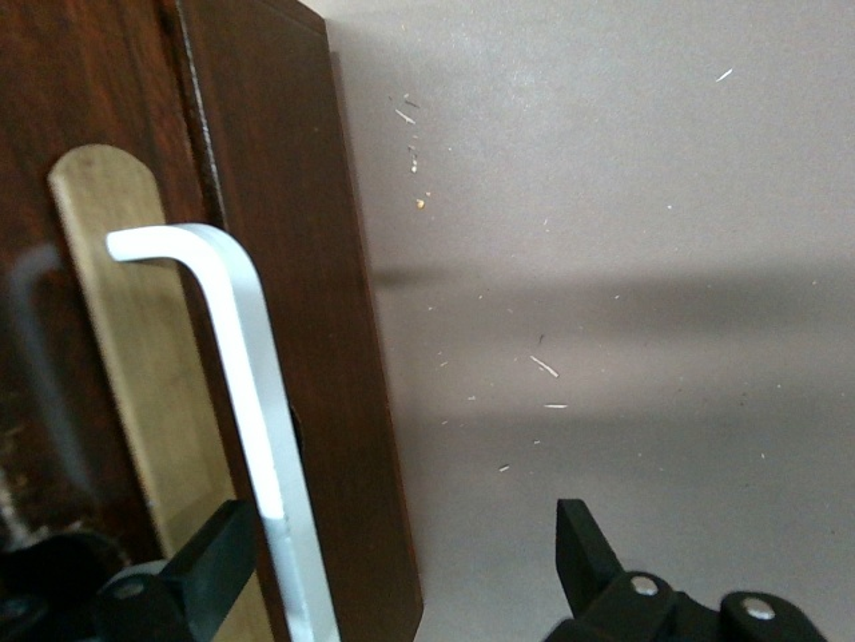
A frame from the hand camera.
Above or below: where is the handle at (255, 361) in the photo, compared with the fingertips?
above
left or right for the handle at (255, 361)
left
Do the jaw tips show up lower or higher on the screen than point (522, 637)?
higher
